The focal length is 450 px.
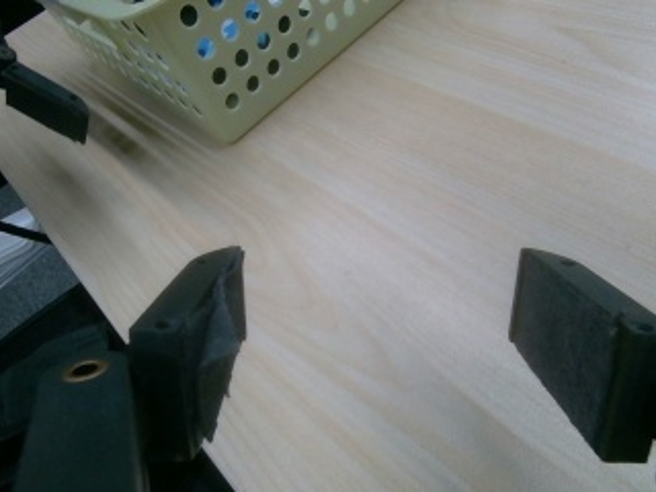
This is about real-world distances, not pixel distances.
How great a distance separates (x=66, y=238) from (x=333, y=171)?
14.7 cm

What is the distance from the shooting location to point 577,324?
78mm

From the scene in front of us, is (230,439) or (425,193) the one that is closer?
(230,439)

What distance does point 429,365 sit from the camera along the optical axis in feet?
0.500

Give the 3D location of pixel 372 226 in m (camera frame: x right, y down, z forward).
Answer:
(0.019, -0.008, 0.192)

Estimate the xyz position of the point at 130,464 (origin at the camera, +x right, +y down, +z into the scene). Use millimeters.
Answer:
(-22, 25, 51)

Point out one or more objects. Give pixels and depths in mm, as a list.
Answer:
- basket (242,62): 224 mm

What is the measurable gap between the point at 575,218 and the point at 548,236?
0.013 m

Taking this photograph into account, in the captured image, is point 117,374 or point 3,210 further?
point 3,210

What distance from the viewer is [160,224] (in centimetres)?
22.7

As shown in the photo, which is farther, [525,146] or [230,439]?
[525,146]

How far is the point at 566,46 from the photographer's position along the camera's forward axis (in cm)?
22.1

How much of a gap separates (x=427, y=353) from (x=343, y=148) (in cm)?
11.3

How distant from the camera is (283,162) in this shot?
228mm

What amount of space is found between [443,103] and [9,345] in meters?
0.454

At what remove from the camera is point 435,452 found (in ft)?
0.451

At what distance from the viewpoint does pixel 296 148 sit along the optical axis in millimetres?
232

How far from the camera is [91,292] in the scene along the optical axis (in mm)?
214
